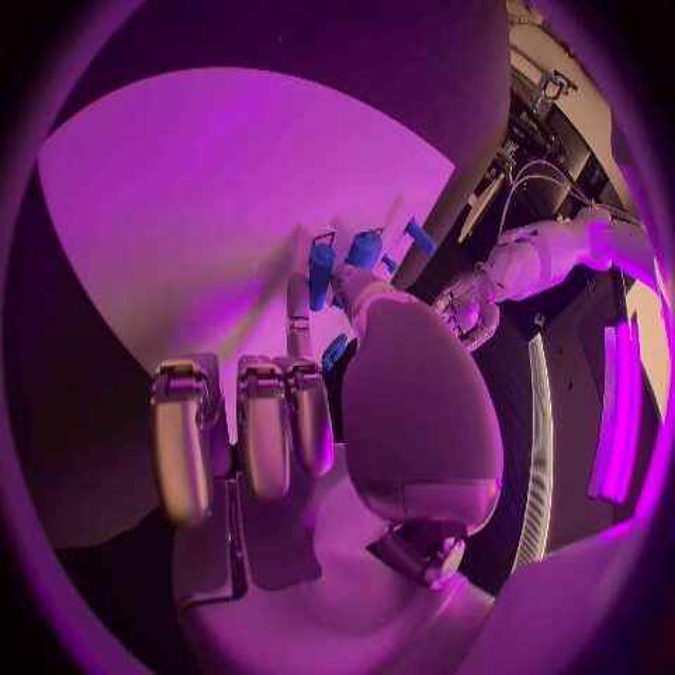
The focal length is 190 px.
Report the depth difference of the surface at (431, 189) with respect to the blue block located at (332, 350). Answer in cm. -14.5 cm.
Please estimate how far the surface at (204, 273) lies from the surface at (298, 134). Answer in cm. 7.2 cm.
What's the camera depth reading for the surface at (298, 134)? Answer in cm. 6.9 cm.
